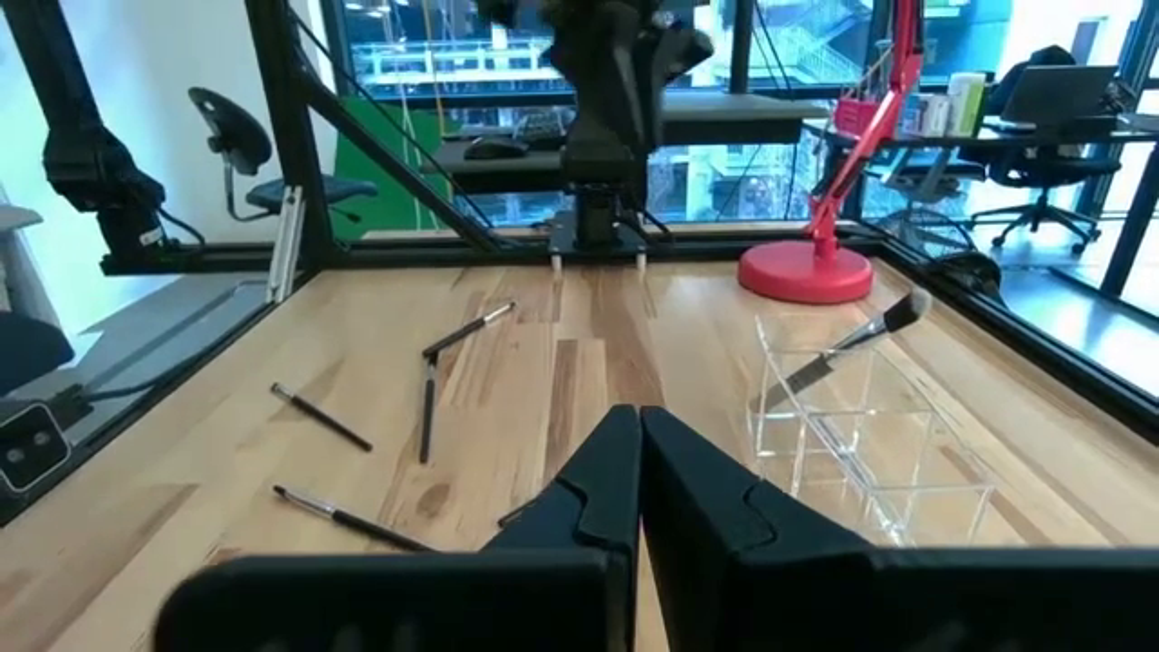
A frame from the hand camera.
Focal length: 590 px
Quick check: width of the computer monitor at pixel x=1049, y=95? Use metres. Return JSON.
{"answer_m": 0.219}
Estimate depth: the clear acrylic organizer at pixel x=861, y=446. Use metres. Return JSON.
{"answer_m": 0.396}
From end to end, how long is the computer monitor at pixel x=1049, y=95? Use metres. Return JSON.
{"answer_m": 0.334}
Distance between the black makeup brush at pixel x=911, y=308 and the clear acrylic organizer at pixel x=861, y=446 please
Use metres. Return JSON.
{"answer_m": 0.114}
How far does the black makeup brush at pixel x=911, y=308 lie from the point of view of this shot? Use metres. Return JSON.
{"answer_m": 0.328}
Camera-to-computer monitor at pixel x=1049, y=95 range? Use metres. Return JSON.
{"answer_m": 2.230}
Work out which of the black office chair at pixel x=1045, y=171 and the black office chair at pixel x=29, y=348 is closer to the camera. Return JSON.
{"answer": "black office chair at pixel x=29, y=348"}
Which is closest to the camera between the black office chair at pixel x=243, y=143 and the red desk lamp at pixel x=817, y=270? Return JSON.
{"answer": "red desk lamp"}
